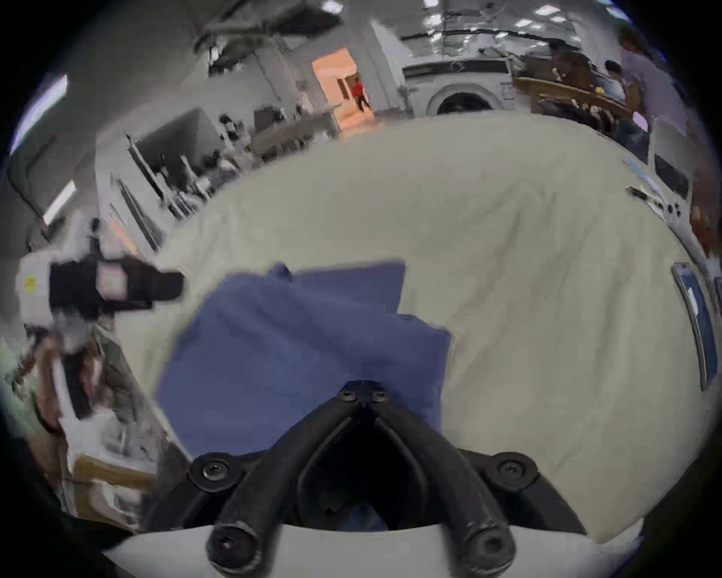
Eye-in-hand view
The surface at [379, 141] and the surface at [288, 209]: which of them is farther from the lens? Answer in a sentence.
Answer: The farther one is the surface at [379, 141].
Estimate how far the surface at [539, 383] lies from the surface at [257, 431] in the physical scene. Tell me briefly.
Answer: Roughly 178 millimeters.
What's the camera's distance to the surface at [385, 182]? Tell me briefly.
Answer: Estimated at 291 millimeters.
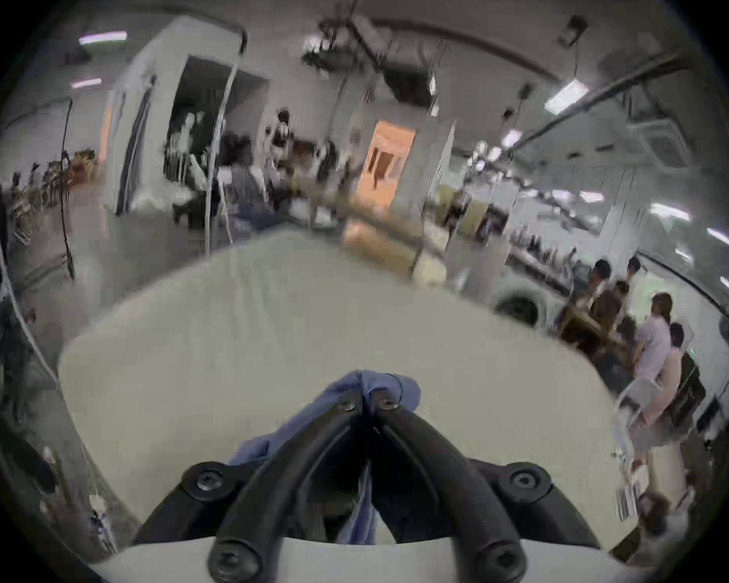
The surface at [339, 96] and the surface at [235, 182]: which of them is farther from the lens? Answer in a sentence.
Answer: The farther one is the surface at [339, 96].
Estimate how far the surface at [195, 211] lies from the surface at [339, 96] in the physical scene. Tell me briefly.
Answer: Roughly 4983 millimeters.
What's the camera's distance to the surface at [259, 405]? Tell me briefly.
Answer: Estimated at 323 millimeters.
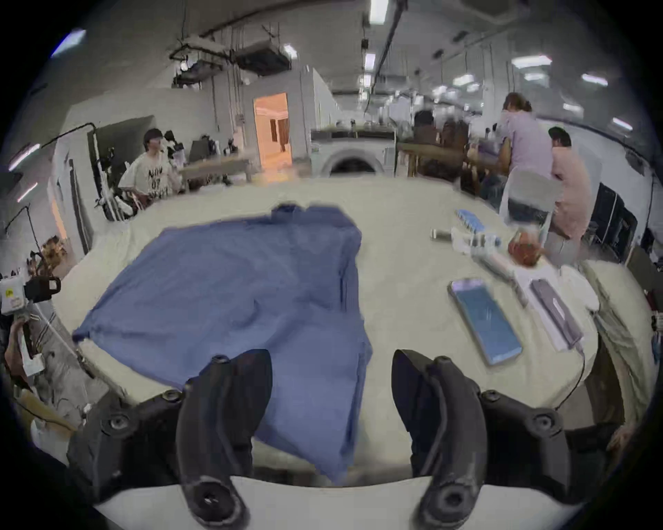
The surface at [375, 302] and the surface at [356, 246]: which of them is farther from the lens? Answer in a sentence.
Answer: The farther one is the surface at [356, 246].
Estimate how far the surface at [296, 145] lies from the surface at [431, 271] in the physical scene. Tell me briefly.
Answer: Roughly 6318 millimeters.
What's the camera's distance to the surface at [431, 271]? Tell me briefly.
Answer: Estimated at 317 millimeters.
